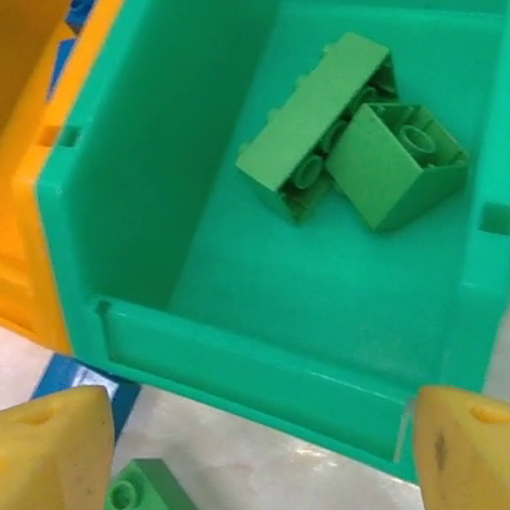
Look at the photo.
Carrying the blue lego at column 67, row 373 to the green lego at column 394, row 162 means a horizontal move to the right in the frame.
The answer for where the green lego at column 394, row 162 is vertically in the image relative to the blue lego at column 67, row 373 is up.
